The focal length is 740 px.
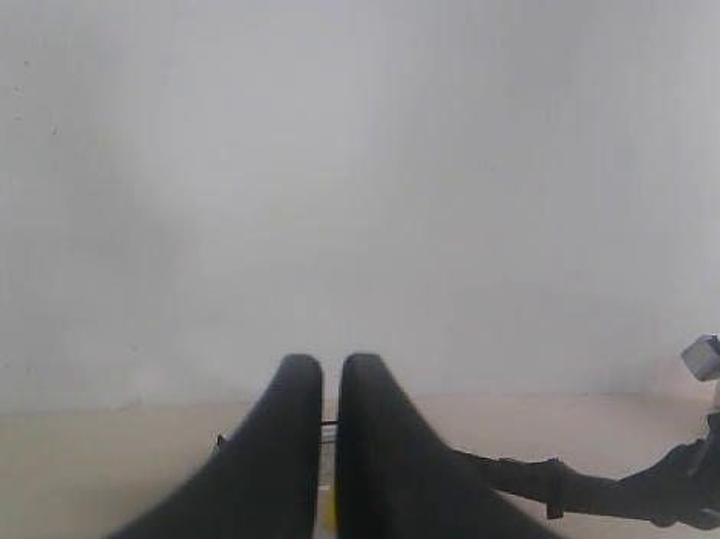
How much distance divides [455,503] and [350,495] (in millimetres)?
27

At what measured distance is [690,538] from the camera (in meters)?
0.844

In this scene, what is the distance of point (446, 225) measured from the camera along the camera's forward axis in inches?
37.03

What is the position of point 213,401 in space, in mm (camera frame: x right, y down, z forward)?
(-163, 147, 825)

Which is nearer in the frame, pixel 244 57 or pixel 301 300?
pixel 244 57

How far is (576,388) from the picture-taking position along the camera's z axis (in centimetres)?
123.7

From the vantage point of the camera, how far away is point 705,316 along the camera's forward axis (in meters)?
1.411

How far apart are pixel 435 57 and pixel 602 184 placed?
396mm

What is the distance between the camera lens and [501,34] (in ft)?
2.896

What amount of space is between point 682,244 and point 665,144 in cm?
21.0

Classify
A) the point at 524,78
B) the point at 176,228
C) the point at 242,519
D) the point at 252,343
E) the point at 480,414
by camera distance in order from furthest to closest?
the point at 480,414 > the point at 524,78 > the point at 252,343 > the point at 176,228 > the point at 242,519

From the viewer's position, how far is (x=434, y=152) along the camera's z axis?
885 millimetres

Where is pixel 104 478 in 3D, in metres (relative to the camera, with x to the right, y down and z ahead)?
(-0.217, 0.177, 0.633)

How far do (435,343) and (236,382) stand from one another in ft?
0.987

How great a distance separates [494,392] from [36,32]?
80.2 centimetres

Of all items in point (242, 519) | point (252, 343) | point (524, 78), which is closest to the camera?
point (242, 519)

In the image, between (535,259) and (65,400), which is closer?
(65,400)

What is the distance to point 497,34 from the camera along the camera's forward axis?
878 millimetres

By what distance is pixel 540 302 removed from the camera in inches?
43.69

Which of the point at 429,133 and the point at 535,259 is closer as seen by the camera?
the point at 429,133

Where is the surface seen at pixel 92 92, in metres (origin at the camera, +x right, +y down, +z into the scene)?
(-0.232, -0.153, 0.628)

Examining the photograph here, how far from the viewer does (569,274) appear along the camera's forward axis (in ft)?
3.688

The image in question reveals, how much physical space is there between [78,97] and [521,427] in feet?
2.337
